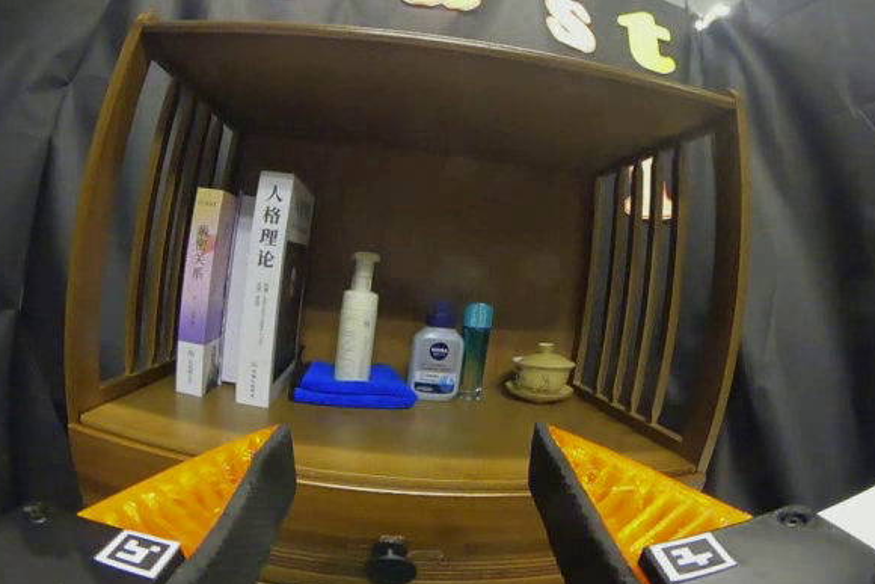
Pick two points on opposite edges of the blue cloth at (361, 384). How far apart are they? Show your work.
Real size: about 11.8 cm
Edges: (299, 382), (408, 387)
Size in pixels = sqrt((408 - 299)^2 + (387 - 382)^2) = 109 px
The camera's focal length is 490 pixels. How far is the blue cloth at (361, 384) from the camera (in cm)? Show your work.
Depth = focal length * real size / size in pixels = 490 * 11.8 / 109 = 53.0 cm
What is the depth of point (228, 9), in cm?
102.1
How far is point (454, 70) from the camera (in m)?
0.415
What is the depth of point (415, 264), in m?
0.700
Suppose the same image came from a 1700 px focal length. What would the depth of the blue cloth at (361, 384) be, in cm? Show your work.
Depth = focal length * real size / size in pixels = 1700 * 11.8 / 109 = 184.0 cm
